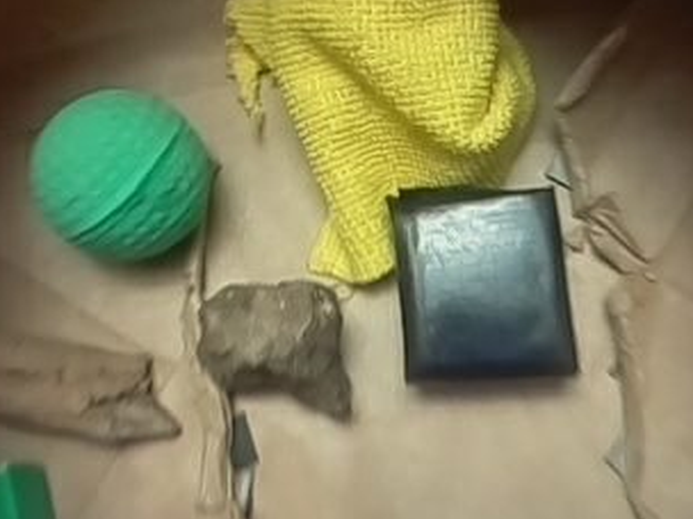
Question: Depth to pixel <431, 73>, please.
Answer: Roughly 7 inches.

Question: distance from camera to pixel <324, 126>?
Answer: I'd estimate 7 inches.

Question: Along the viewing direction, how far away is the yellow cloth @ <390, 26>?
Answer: Approximately 7 inches.

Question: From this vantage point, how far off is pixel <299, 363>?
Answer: I'd estimate 7 inches.

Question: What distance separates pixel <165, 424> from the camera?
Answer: Somewhere near 8 inches.

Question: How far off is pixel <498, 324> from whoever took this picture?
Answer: Maybe 7 inches.

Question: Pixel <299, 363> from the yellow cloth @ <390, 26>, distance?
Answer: roughly 3 inches

